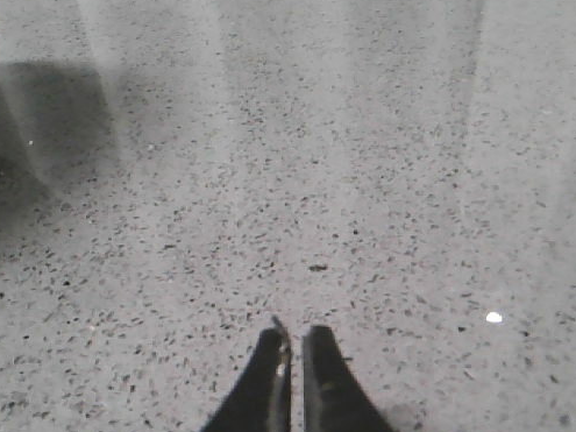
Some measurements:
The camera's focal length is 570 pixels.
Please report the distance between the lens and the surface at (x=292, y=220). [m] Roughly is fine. around 0.21 meters
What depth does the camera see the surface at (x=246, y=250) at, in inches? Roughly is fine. around 8 inches
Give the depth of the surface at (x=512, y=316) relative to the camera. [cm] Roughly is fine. around 17 centimeters
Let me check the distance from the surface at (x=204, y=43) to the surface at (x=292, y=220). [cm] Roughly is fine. around 19 centimeters
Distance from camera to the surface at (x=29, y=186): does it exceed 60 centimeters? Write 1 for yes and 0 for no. 0
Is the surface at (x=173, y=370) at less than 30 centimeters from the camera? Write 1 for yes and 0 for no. 1
